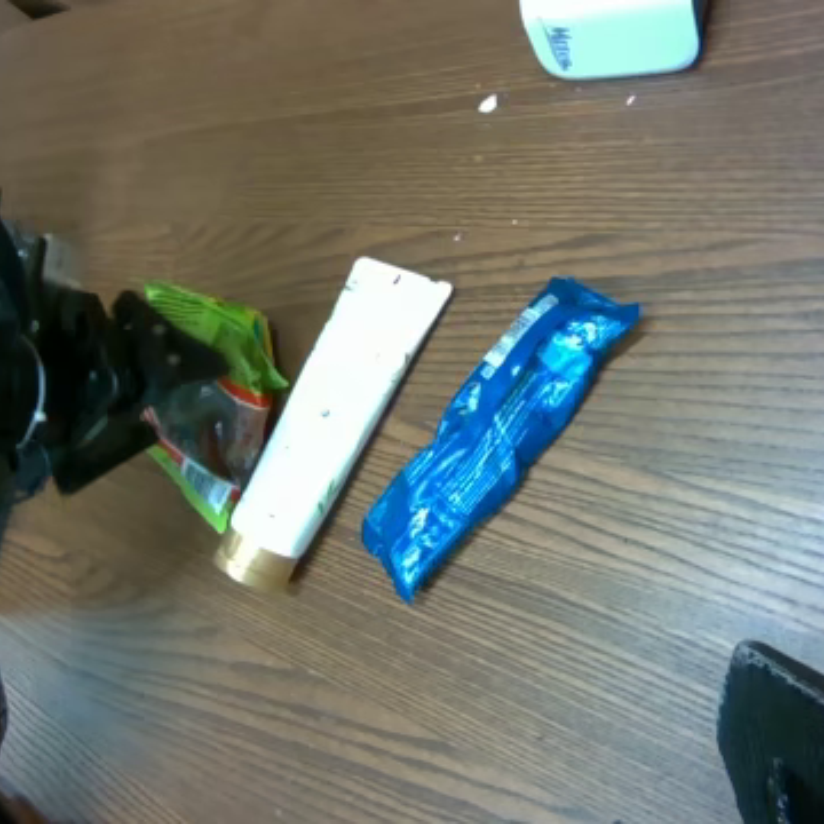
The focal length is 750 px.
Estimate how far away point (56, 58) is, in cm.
82.8
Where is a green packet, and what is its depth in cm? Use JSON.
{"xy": [209, 422], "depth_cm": 49.0}
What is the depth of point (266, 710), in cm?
45.8
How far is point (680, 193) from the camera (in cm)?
38.5
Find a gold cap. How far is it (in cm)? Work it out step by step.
Location: (250, 561)
Edge pixels: (217, 548), (288, 580)
Apparent span = √((288 - 217)² + (580 - 548)²) = 78 px
Real span ≈ 4.7 cm
Depth = focal length × real span / apparent span = 750 × 4.7 / 78 = 45.2 cm
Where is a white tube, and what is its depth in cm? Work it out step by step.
Location: (392, 300)
Edge pixels: (250, 584), (406, 271)
Apparent span = √((406 - 250)² + (584 - 271)²) = 350 px
Real span ≈ 21.2 cm
Depth = focal length × real span / apparent span = 750 × 21.2 / 350 = 45.4 cm
